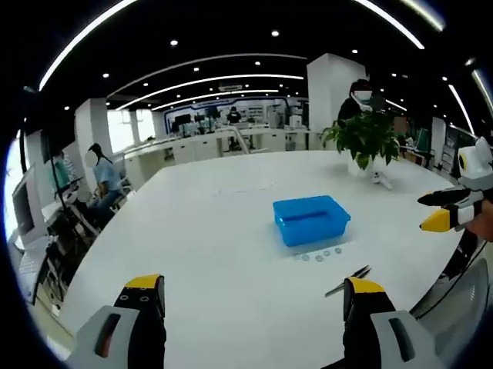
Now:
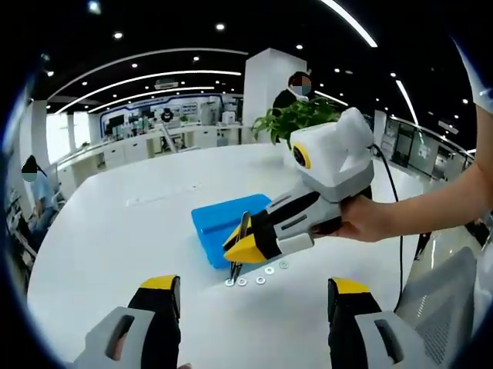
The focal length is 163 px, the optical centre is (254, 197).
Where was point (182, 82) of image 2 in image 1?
[246, 85]
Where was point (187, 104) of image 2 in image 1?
[253, 106]
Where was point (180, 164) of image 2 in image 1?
[255, 165]
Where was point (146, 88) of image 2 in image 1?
[210, 89]
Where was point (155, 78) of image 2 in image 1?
[219, 80]
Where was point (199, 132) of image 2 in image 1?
[267, 135]
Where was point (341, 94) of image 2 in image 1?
[401, 99]
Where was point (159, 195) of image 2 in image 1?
[240, 189]
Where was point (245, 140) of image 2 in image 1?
[312, 145]
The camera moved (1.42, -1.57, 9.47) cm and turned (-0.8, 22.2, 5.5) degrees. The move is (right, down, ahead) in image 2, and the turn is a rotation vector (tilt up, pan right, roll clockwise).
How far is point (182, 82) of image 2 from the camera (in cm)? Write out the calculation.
Same point in image 1: (246, 85)
Lens distortion: too large to triangulate
Depth ≈ 371.1 cm
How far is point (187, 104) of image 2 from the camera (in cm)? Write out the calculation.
Same point in image 1: (253, 106)
Lens distortion: too large to triangulate
Depth ≈ 415.9 cm
